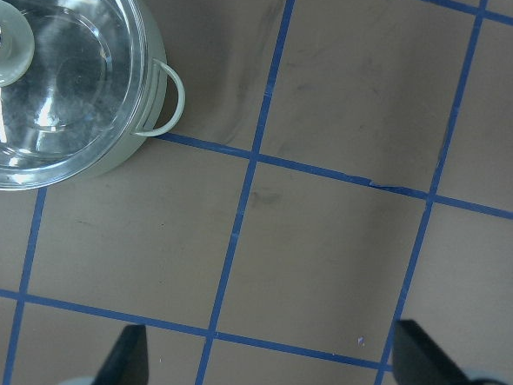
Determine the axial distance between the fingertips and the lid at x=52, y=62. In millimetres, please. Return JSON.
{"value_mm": 246}
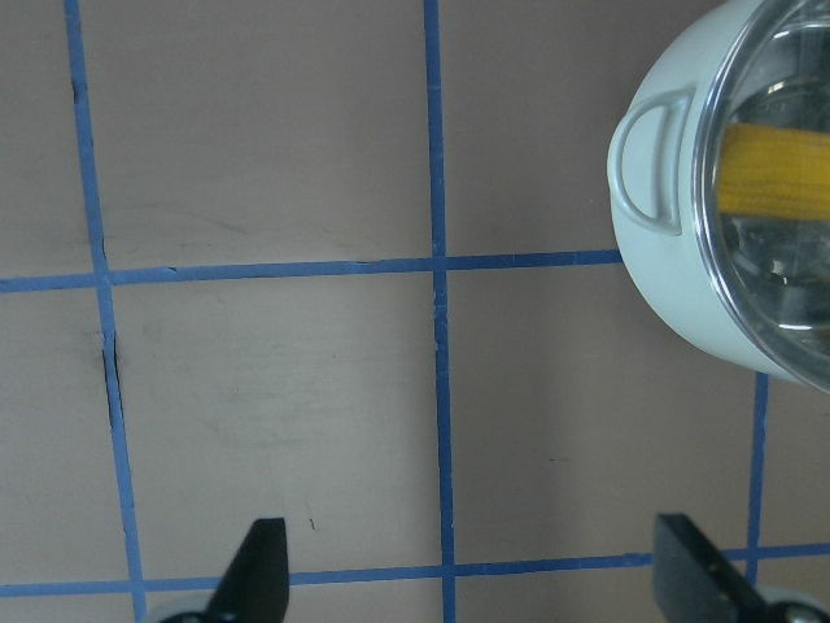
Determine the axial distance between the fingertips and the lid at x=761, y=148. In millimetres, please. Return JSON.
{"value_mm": 185}
